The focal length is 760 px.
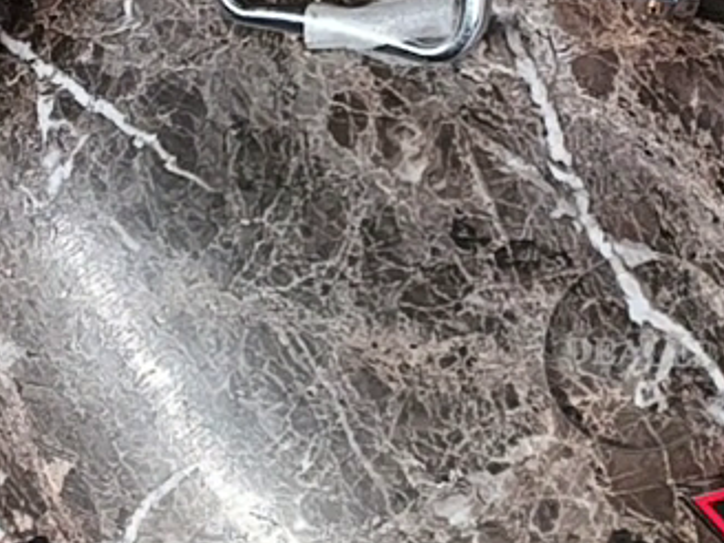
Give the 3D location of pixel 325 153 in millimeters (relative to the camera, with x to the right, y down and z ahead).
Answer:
(-12, -40, 253)

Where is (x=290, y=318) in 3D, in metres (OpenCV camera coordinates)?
(-0.024, 0.016, 0.251)

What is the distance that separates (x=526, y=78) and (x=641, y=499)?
13.8 centimetres

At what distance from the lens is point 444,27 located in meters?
0.236

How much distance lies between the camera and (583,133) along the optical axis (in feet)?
0.756

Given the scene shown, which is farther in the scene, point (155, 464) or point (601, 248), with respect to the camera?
point (155, 464)

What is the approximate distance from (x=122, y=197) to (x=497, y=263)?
14.0 cm

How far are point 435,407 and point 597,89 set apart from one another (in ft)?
0.371

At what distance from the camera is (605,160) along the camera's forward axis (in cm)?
22.8

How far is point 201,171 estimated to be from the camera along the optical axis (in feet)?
0.868

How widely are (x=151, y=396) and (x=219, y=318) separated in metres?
0.039

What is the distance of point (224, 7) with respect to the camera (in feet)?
0.854

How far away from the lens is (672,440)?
213 mm

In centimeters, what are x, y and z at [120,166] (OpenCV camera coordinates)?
(-9.1, -3.9, 27.4)

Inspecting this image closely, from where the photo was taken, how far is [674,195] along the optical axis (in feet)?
0.726

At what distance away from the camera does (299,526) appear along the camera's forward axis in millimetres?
243

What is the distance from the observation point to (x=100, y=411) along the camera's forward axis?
0.875 ft

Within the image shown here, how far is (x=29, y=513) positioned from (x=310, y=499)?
119mm

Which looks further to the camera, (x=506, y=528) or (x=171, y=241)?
(x=171, y=241)

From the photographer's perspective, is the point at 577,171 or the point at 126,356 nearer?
the point at 577,171

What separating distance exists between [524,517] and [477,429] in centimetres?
3.2
